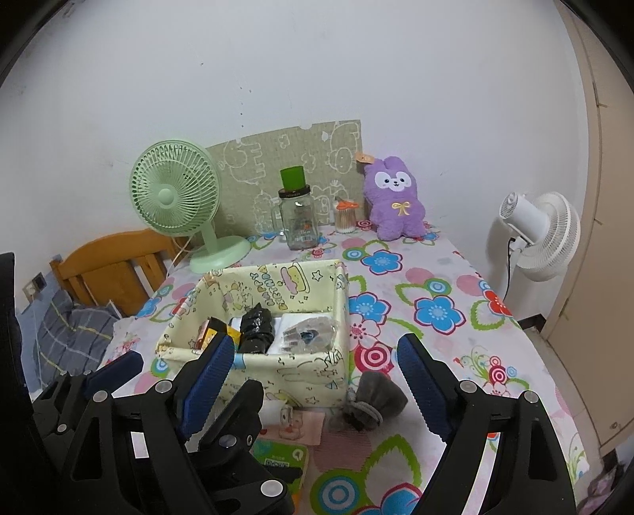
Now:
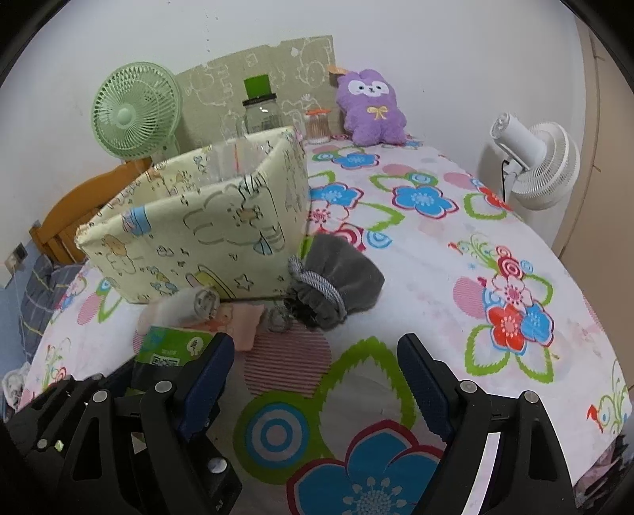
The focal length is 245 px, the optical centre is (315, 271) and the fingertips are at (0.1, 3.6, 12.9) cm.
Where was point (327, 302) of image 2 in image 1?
[373, 420]
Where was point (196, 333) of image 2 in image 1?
[295, 446]
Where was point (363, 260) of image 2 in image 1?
[396, 391]
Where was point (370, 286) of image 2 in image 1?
[399, 406]
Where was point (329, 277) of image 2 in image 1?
[374, 404]
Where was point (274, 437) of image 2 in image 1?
[337, 495]
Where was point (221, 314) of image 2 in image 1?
[294, 420]
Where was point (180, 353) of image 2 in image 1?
[288, 459]
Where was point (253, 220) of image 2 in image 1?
[330, 375]
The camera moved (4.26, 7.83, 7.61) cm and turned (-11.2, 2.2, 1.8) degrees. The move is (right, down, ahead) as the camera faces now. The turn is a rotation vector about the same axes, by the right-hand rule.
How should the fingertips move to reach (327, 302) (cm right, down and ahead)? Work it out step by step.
Same point in image 1: (373, 420)
Lens distortion: too large to triangulate
Depth by eye ≈ 13.8 cm
Right of the camera = (x - centre x) * depth / focal length = (327 - 315) * 13.8 / 245 = 0.7 cm
Down from the camera = (y - centre y) * depth / focal length = (302 - 271) * 13.8 / 245 = 1.7 cm
Offset = (right, down, depth) - fingertips = (0.7, 1.7, 13.8) - (0.1, 3.6, 12.9) = (0.6, -1.9, 0.9) cm
If I closed now, would that point be between the fingertips? maybe
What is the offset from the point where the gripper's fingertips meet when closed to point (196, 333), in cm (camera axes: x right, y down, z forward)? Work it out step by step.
Same point in image 1: (295, 446)
Lens distortion: too large to triangulate
Depth by eye ≈ 12.3 cm
Right of the camera ≈ -6.7 cm
Down from the camera ≈ 3.5 cm
Offset = (right, down, depth) - fingertips = (-6.7, 3.5, 12.3) - (0.1, 3.6, 12.9) = (-6.8, -0.1, -0.6) cm
If I closed now, would that point be between the fingertips? no
